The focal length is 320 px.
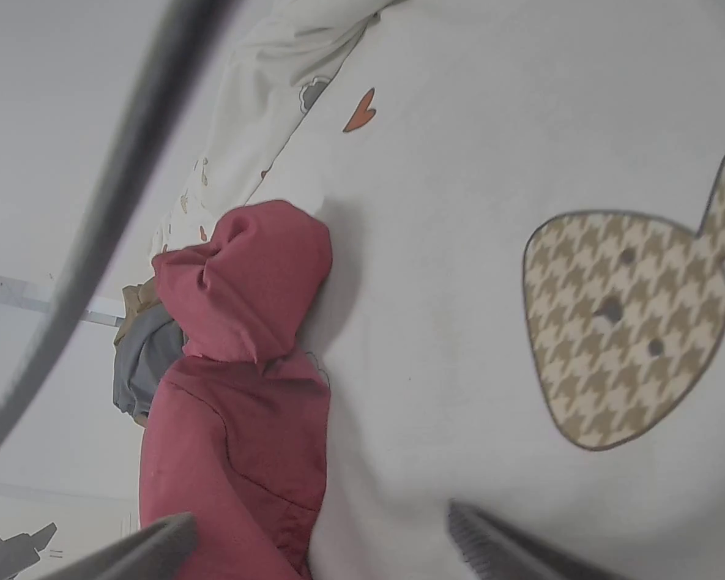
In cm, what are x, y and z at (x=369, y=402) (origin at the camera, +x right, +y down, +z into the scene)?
(0.4, 4.5, 12.1)

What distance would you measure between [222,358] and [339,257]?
0.082m

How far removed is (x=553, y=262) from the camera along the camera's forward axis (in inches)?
3.18

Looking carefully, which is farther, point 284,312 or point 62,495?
point 62,495

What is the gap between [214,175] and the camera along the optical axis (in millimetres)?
502

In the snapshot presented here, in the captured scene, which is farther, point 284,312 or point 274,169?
point 274,169

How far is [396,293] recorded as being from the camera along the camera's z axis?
0.129 m

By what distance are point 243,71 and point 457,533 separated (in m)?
0.441

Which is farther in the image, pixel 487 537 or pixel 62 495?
pixel 62 495

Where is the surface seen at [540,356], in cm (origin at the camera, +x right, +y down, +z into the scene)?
(4.6, 1.5, 7.5)

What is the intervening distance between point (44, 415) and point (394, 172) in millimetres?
3095

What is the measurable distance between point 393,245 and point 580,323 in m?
0.084

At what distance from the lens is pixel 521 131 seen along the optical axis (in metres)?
0.101

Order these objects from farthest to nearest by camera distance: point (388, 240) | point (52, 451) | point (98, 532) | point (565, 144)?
point (52, 451) > point (98, 532) > point (388, 240) > point (565, 144)

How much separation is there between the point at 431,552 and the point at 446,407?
0.149ft

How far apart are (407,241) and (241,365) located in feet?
0.320

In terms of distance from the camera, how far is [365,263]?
15.4 centimetres

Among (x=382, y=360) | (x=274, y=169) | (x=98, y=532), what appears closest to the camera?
(x=382, y=360)

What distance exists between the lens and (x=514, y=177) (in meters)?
0.099

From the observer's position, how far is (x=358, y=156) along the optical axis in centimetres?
19.4

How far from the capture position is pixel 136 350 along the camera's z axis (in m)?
0.479

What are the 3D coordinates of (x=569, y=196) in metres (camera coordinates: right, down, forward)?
(0.057, -0.028, 0.082)

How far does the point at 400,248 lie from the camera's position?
0.446 ft
